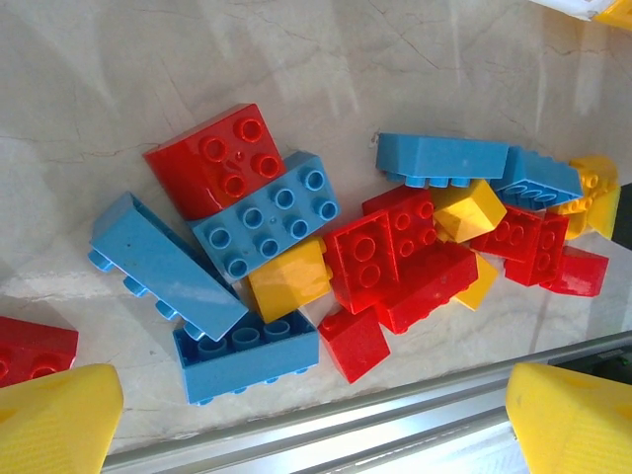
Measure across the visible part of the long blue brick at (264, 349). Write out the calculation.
Actual size ≈ 6.2 cm
Edge pixels: (182, 369), (317, 337)
Apparent size = √((317 - 182)² + (369 - 337)²) = 139 px
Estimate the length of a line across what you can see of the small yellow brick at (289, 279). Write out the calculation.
Actual size ≈ 3.8 cm
Edge pixels: (255, 298), (323, 262)
Apparent size = √((323 - 255)² + (298 - 262)²) = 77 px
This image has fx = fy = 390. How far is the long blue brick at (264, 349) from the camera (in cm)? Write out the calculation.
Distance from the camera = focal length · actual size / apparent size = 390 · 6.2 / 139 = 17.4 cm
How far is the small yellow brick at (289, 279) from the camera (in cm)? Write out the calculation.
Distance from the camera = focal length · actual size / apparent size = 390 · 3.8 / 77 = 19.2 cm
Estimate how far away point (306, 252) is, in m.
0.187
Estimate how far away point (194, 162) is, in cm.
15.0
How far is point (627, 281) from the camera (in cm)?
38.7
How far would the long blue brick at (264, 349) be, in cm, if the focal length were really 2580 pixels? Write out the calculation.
Distance from the camera = focal length · actual size / apparent size = 2580 · 6.2 / 139 = 115.1 cm
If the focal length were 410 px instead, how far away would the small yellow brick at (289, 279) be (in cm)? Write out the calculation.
Distance from the camera = focal length · actual size / apparent size = 410 · 3.8 / 77 = 20.2 cm
